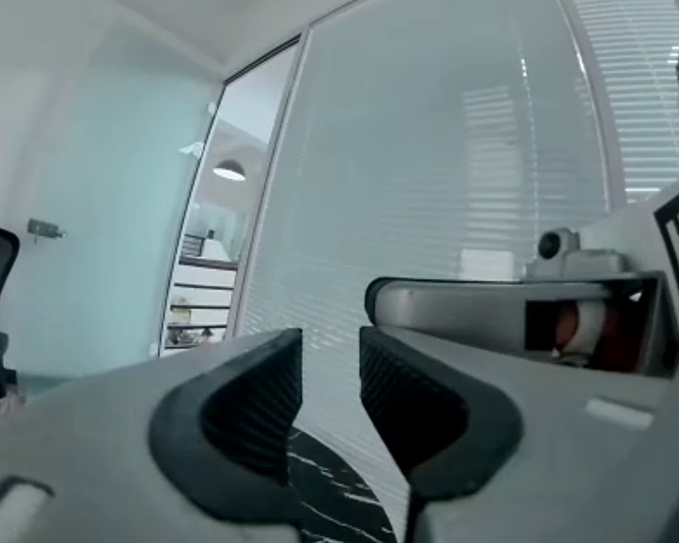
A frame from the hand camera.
Prompt: Is the spot at 322,292 further back in the scene than the spot at 250,363?
(1) No (2) Yes
Response: 2

Prompt: Is the spot at 289,356 nearer to the point the photo was taken from than the spot at 351,39?
(1) Yes (2) No
Response: 1

Prompt: Looking at this photo, what's the depth of the spot at 316,23?
(1) 80.7 inches (2) 18.5 inches (3) 38.6 inches (4) 8.8 inches
Response: 3

Prompt: What's the depth to the spot at 115,23?
(1) 34.0 inches (2) 49.6 inches
Response: 1

Prompt: Straight-line distance, the spot at 250,363 to the spot at 341,11?
(1) 120.0 inches (2) 170.4 inches (3) 84.5 inches (4) 59.5 inches
Response: 4

